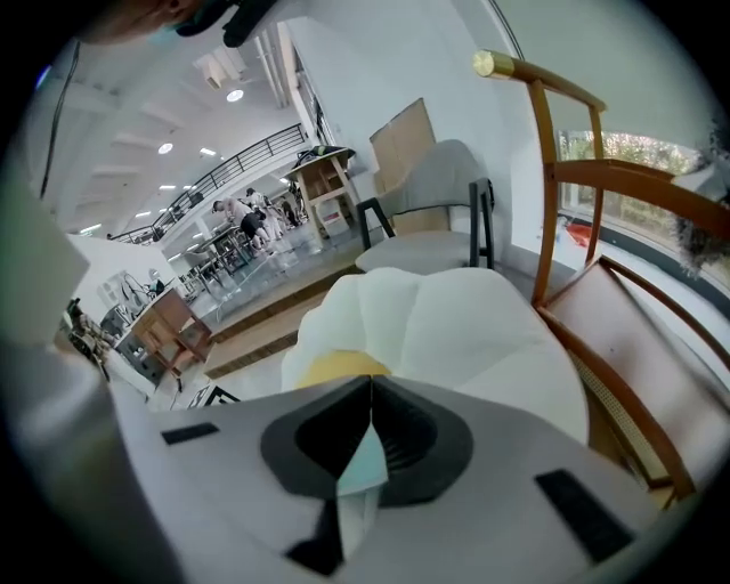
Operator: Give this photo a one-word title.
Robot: Chairs
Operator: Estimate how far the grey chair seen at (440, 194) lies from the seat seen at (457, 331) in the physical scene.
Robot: 24.7 inches
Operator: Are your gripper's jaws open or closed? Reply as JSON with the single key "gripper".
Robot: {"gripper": "closed"}
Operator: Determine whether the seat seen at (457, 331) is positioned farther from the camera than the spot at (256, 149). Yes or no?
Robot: No
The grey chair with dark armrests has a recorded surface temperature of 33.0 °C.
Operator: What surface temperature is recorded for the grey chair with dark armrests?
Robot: 33.0 °C
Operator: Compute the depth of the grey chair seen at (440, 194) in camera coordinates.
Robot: 25.7 inches
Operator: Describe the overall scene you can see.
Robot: The view is a fisheye look at a bright, white-walled indoor space with a high ceiling, a railed upper level and people near tables in the background. Close by are a large puffy white object with a yellow centre, a grey chair with dark armrests and a wooden-framed chair beside a window. Your gripper is at the bottom of the view, with a pale blue-green piece visible at its jaws.
